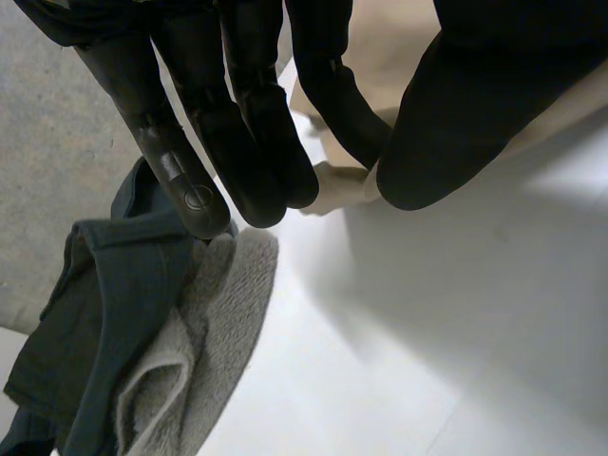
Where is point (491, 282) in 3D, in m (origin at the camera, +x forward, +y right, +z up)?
(0.139, 0.070, -0.019)

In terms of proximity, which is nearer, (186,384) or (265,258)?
(186,384)

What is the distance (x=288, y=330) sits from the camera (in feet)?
0.725

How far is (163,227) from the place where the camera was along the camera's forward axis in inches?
9.29

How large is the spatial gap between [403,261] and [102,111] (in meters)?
0.520

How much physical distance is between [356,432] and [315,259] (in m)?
0.108

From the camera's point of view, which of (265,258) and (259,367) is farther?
(265,258)

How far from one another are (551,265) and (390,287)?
68 millimetres

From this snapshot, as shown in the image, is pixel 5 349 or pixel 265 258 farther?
pixel 5 349

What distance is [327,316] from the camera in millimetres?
200

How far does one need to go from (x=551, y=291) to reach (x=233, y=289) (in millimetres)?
184

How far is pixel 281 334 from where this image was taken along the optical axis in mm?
224

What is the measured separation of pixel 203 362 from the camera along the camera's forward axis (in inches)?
9.06

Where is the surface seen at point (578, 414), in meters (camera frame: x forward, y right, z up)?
(0.101, 0.075, -0.050)

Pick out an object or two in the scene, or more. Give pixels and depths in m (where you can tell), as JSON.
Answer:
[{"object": "tan cloth", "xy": [334, 186]}, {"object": "dark garment", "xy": [105, 314], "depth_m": 0.201}]

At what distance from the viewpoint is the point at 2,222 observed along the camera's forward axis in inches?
20.47

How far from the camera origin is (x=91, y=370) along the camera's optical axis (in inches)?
8.95

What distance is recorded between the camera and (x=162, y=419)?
21.9 centimetres
